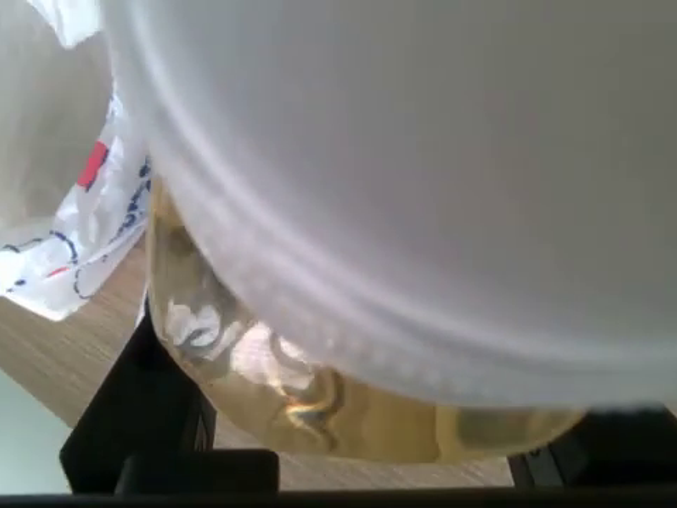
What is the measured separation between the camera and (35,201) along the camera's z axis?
35.4 cm

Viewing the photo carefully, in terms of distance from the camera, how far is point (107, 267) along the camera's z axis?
309 mm

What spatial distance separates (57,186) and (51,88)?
9.0 centimetres

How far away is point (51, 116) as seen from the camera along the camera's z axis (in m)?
0.371

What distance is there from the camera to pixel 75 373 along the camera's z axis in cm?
30.8

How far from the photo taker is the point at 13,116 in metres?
0.368

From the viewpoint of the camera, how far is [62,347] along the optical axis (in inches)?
12.46

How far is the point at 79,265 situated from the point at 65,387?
9.2 centimetres

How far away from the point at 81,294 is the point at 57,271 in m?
0.045

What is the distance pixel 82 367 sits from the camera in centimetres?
30.6

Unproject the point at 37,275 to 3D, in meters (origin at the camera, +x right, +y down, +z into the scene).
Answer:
(-0.178, 0.013, 0.260)

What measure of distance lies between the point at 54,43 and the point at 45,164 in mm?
97

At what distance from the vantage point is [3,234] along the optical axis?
1.075 ft

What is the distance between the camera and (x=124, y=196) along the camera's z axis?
26.1cm

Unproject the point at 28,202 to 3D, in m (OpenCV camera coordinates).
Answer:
(-0.252, -0.042, 0.356)

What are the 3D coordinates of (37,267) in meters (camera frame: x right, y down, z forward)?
(-0.174, 0.008, 0.254)
